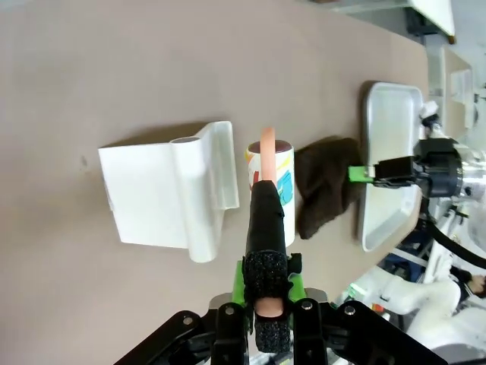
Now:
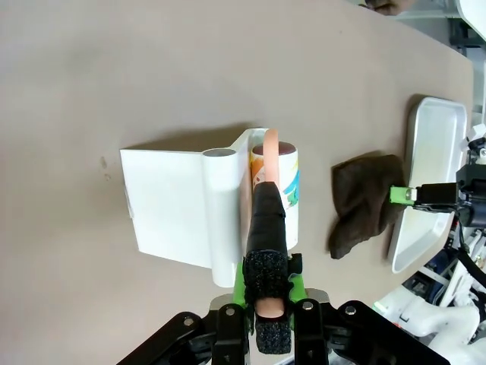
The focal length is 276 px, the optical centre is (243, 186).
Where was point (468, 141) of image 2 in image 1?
[421, 118]
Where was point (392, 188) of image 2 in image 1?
[350, 167]
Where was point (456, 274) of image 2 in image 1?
[434, 254]
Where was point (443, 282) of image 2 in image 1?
[422, 263]
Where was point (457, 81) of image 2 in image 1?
[410, 66]
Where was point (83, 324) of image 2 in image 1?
[74, 321]
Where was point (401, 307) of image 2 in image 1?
[380, 288]
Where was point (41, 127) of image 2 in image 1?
[26, 133]
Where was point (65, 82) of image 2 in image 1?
[47, 91]
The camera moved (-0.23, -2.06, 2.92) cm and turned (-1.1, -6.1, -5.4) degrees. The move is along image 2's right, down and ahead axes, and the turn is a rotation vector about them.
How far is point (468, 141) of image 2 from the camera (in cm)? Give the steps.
Same point in image 1: (421, 118)
Lens distortion: too large to triangulate
Estimated depth: about 32.5 cm
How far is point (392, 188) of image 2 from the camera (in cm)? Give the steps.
Same point in image 1: (350, 167)
Lens distortion: too large to triangulate
Estimated depth: about 36.4 cm
